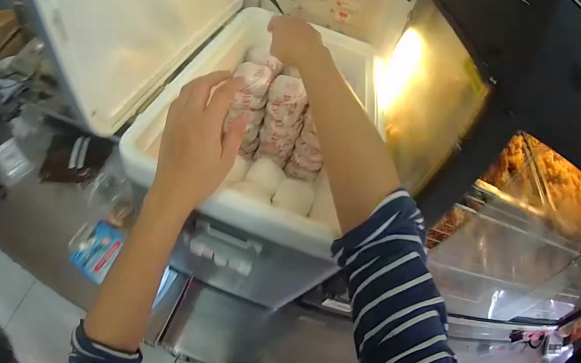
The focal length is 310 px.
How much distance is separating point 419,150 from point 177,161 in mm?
373

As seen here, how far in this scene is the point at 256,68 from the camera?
0.582 m

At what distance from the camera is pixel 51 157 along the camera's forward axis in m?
0.588

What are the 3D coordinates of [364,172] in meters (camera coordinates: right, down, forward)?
(0.071, -0.007, 0.286)

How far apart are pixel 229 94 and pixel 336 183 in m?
0.134

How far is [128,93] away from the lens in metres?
0.320

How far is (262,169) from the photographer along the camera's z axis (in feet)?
1.998

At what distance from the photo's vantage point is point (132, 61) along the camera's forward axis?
312 millimetres

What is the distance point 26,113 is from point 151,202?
78.6 cm

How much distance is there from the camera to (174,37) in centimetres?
38.5

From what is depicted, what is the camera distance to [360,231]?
0.827 ft

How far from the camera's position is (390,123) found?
0.461 m

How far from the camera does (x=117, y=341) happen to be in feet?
0.780

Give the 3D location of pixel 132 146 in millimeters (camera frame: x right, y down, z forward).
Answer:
(-176, -36, 310)

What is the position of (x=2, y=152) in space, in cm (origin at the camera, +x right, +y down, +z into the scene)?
(-74.5, -4.5, 53.7)
